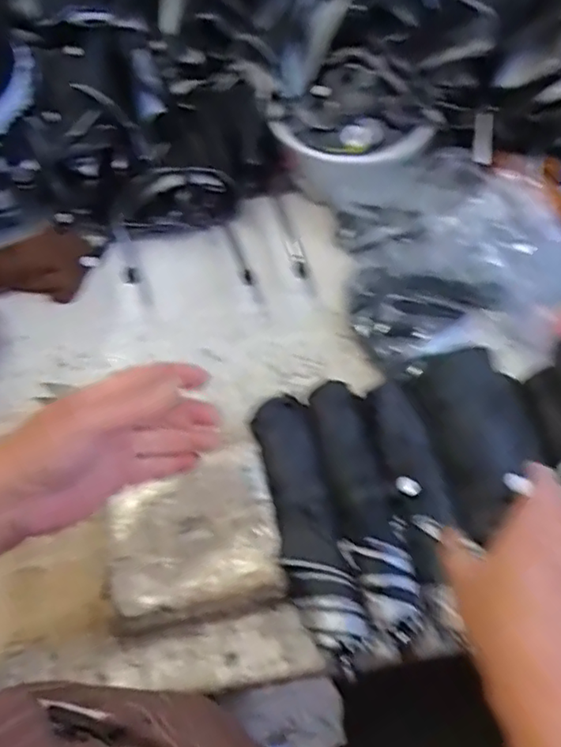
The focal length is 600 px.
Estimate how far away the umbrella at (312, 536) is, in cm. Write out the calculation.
Opposite edges: (269, 400), (350, 678)
Physical size ≈ 23.4 cm
Apparent size = sqrt((350 - 269)^2 + (678 - 400)^2) = 290 px
Distance = focal length * physical size / apparent size = 600 * 23.4 / 290 = 48.4 cm
